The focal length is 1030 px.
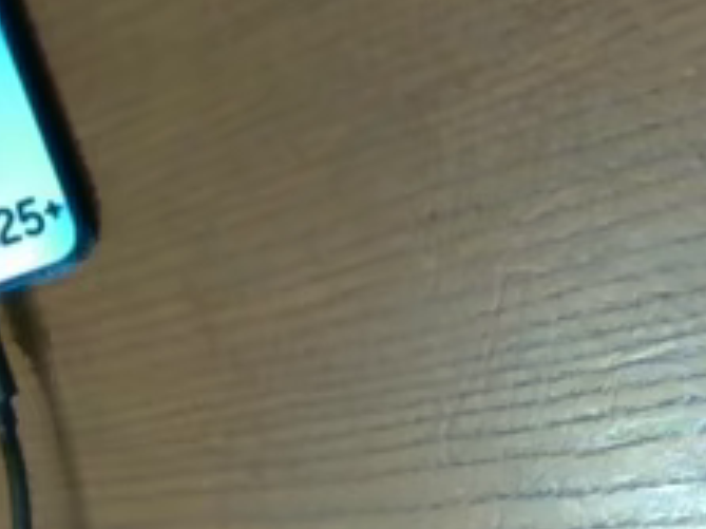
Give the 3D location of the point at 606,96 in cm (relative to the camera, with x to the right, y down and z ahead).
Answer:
(4.6, -3.1, 18.5)

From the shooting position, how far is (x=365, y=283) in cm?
21.7

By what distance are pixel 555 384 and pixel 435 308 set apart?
0.094ft

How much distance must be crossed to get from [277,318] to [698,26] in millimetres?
107

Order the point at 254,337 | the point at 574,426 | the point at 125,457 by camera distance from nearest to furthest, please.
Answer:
the point at 574,426 < the point at 254,337 < the point at 125,457

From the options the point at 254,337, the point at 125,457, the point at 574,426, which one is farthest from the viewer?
the point at 125,457

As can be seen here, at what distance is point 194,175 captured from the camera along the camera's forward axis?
0.750 feet

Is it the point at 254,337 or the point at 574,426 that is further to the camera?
the point at 254,337

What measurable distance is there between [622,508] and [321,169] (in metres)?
0.09

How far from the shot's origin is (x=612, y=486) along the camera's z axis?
0.20 metres

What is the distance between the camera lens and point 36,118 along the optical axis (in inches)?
9.25

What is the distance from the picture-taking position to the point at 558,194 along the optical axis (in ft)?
0.64

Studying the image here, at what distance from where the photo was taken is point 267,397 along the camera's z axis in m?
0.23

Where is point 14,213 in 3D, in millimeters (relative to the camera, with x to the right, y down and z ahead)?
(-78, -12, 242)

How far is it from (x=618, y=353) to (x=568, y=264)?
20mm

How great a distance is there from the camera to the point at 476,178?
200 mm

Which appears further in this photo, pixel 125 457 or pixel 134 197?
pixel 125 457

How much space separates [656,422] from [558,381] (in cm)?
2.0

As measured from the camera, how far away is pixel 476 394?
21.2 centimetres

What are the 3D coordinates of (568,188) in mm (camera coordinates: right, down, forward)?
(41, -14, 193)

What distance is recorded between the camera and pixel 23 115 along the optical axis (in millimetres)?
235

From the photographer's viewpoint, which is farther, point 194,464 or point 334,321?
point 194,464

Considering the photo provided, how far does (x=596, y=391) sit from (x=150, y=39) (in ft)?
0.39
